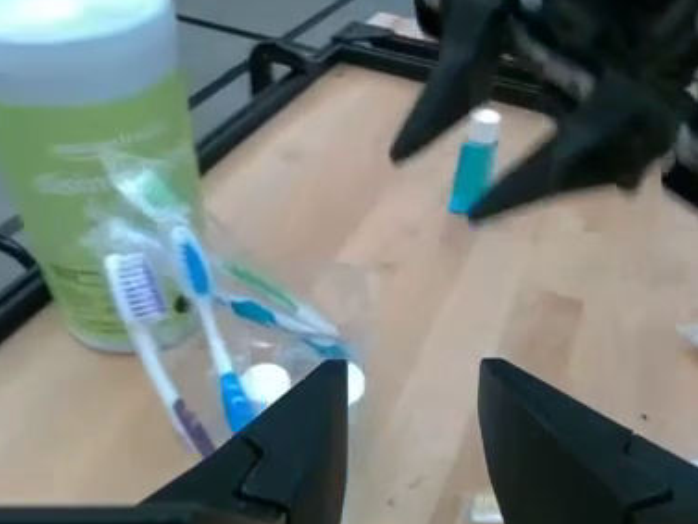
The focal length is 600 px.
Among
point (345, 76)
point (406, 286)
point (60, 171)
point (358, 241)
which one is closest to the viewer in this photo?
point (60, 171)

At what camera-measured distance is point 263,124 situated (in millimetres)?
627

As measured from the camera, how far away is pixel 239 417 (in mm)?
247

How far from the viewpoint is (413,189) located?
0.55 meters

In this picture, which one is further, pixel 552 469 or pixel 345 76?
pixel 345 76

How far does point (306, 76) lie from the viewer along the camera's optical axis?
68.4cm

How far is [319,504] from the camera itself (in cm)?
7.4

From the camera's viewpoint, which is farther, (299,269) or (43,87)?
(299,269)

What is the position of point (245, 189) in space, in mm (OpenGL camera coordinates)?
(-93, 65, -542)

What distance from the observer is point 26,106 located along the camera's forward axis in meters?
0.28

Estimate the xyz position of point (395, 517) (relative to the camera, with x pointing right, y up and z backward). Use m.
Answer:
(0.025, -0.139, -0.322)

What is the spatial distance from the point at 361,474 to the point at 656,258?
1.029 ft

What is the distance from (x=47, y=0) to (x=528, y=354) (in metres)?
0.35

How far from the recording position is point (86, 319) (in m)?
0.38

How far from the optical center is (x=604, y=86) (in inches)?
9.13

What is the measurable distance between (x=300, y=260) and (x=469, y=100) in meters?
0.23

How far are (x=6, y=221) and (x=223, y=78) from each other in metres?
1.10

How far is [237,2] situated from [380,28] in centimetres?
281.6

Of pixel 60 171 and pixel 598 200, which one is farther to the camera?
pixel 598 200

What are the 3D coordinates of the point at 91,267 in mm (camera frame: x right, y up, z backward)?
(-147, -3, -344)

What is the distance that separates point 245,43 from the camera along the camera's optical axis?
2880 millimetres

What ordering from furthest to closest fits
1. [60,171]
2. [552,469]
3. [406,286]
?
1. [406,286]
2. [60,171]
3. [552,469]

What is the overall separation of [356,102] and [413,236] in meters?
0.23
